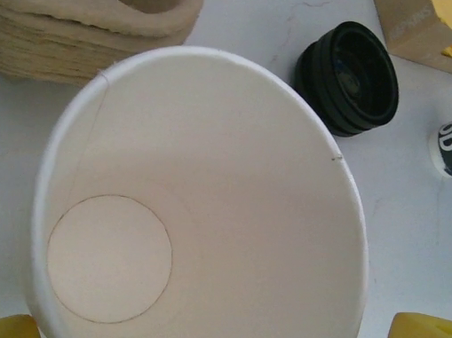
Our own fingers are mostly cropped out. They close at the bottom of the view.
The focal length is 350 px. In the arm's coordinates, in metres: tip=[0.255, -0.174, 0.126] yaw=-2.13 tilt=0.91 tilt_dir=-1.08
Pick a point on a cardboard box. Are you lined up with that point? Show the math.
Cardboard box: at (416, 36)
Going straight down, the gripper lands at: (139, 326)
Offset right in the image ≈ 0.314 m
Offset up in the image ≈ 0.297 m
Image right, in the arm's axes = (cos(yaw), sin(yaw)) = (cos(-2.13), sin(-2.13)) = (-0.531, -0.848)
Image up, in the arm's axes = (-sin(yaw), cos(yaw)) = (0.848, -0.531)
Move = offset right × image right + offset up × image up = 0.314 × (-0.531, -0.848) + 0.297 × (0.848, -0.531) = (0.085, -0.424) m
Target = tip + move = (0.255, -0.174) + (0.085, -0.424) = (0.340, -0.598) m
Length of the move = √(0.085² + (-0.424)²) = 0.432 m
Lined up (within 0.02 m)? 0.432 ≥ 0.02, so no
